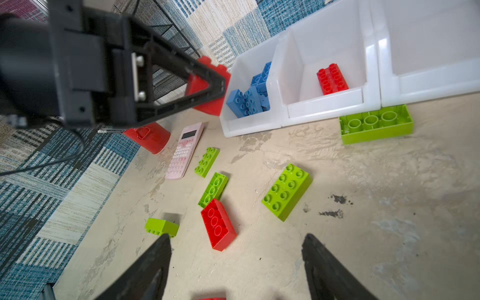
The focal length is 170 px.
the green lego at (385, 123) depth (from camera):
7.4 in
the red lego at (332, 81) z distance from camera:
10.3 in
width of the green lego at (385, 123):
1.3 in
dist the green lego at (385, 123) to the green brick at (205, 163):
11.5 in
